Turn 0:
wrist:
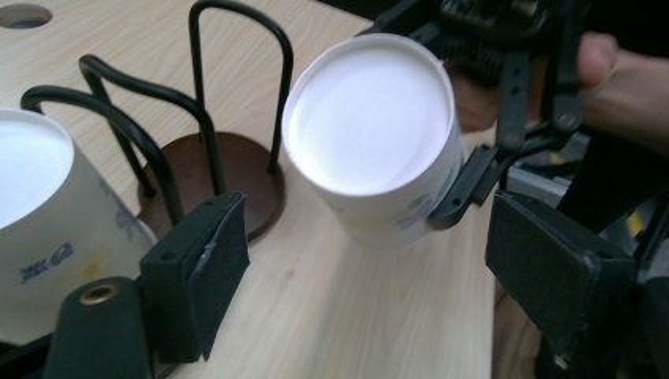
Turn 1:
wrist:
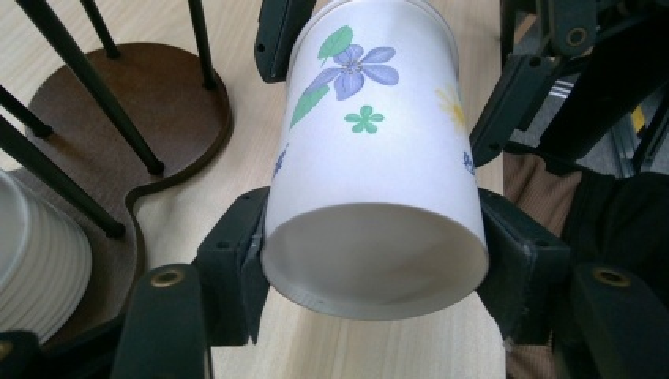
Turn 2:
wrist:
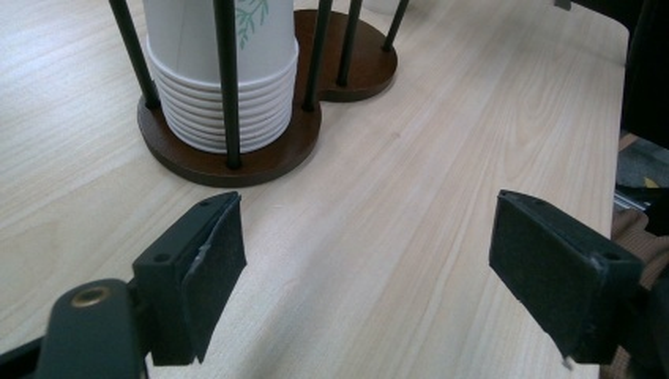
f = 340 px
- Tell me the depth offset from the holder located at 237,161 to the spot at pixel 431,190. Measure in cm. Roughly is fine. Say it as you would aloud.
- four centimetres
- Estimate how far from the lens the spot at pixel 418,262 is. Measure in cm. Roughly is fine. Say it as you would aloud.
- eighteen centimetres
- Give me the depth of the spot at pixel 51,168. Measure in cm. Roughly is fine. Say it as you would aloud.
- eighteen centimetres
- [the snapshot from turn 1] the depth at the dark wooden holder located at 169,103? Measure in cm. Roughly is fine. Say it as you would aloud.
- twenty centimetres
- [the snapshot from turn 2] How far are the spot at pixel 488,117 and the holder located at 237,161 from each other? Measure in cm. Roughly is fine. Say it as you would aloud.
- twenty centimetres
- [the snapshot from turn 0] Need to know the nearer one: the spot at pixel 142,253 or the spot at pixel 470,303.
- the spot at pixel 142,253
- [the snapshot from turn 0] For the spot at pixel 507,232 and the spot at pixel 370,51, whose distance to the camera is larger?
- the spot at pixel 370,51
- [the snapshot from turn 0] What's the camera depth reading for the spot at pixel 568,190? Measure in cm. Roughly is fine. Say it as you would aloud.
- forty-five centimetres
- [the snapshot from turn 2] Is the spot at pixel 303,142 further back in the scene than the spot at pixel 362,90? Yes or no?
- no
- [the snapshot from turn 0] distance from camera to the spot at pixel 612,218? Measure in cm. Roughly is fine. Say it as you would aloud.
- forty-three centimetres
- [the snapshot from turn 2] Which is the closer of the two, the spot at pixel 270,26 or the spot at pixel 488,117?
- the spot at pixel 270,26
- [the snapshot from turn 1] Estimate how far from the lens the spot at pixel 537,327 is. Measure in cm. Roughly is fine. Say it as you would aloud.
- seven centimetres
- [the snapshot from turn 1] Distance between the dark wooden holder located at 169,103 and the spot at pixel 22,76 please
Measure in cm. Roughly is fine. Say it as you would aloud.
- ten centimetres
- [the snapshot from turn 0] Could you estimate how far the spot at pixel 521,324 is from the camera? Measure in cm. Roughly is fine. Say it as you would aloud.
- thirty-two centimetres
